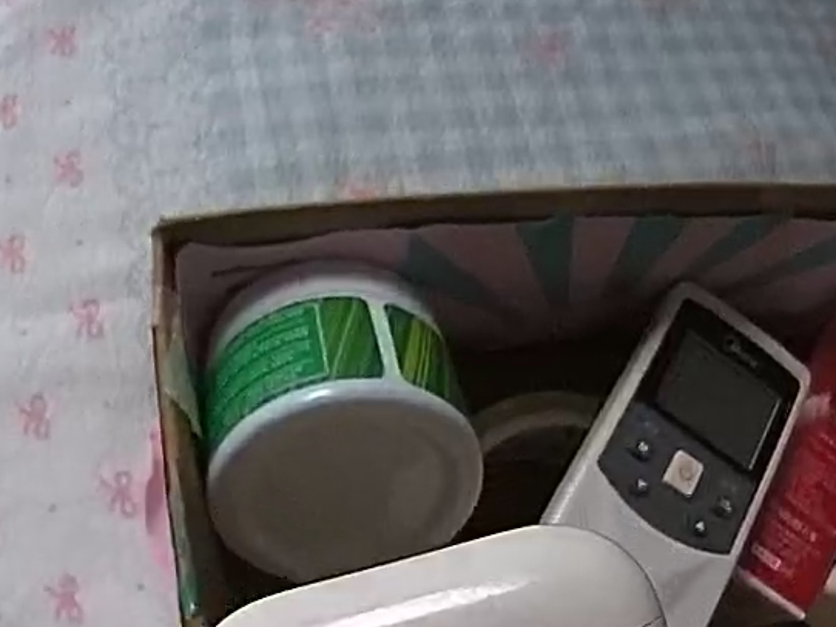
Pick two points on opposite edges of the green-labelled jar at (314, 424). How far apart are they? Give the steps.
Actual size ≈ 6.3 cm
Edges: (205, 452), (459, 388)
Apparent size = sqrt((459 - 205)^2 + (452 - 388)^2) = 262 px
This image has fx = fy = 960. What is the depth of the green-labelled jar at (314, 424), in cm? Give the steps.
Depth = focal length * actual size / apparent size = 960 * 6.3 / 262 = 23.1 cm
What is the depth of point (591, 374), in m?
0.339
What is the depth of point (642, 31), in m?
0.404
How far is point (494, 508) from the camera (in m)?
0.300
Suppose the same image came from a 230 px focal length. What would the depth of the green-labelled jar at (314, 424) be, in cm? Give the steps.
Depth = focal length * actual size / apparent size = 230 * 6.3 / 262 = 5.5 cm
